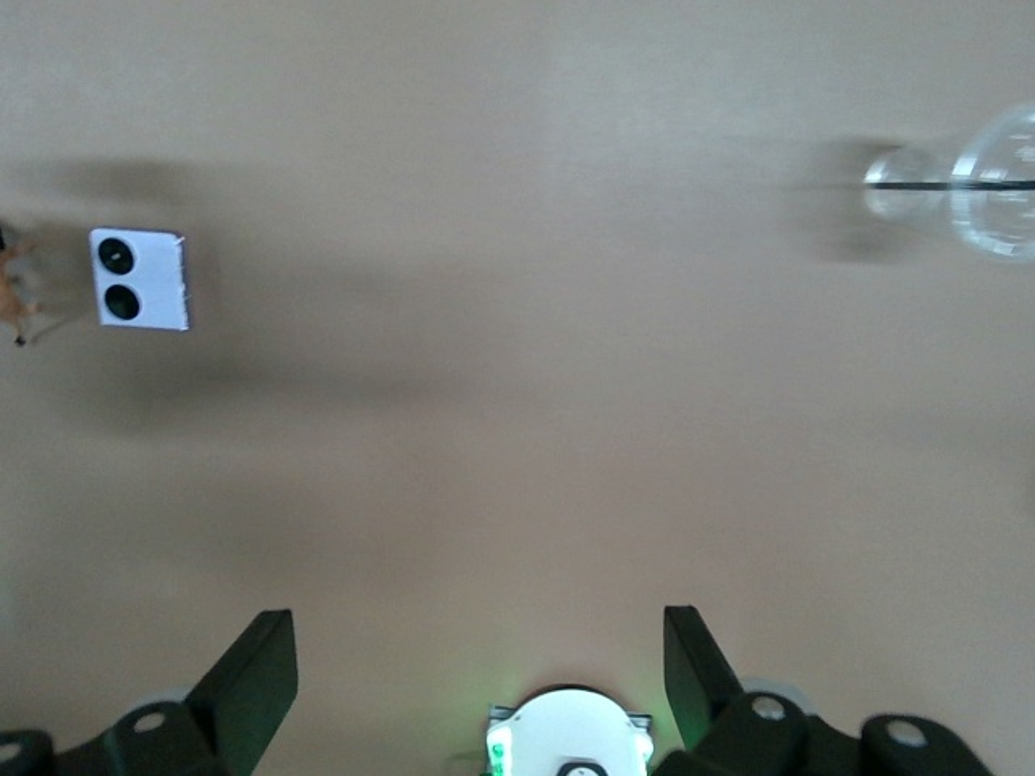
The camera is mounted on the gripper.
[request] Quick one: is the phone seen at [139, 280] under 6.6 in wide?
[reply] Yes.
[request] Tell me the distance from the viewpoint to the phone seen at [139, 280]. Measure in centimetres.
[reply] 53.7 cm.
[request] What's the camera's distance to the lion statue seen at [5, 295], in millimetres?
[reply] 545 mm.
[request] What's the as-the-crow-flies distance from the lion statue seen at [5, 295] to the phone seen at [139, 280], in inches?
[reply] 4.9 in.
